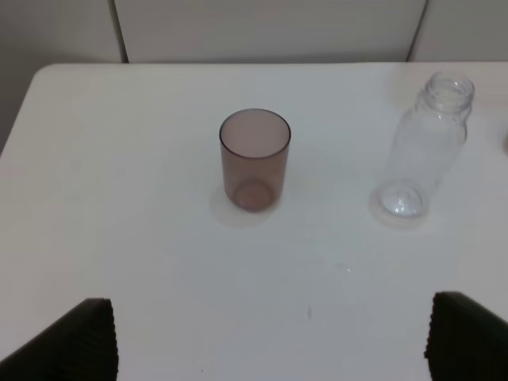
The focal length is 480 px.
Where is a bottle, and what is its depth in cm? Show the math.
Pixel: (429, 139)
Opposite edges: (395, 134), (453, 163)
Apparent size = √((453 − 395)² + (163 − 134)²) = 65 px
Physical size ≈ 5.7 cm
Distance from the camera = focal length × physical size / apparent size = 480 × 5.7 / 65 = 42.1 cm
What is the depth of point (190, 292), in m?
0.432
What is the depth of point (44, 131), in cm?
55.5
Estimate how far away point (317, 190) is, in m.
0.513
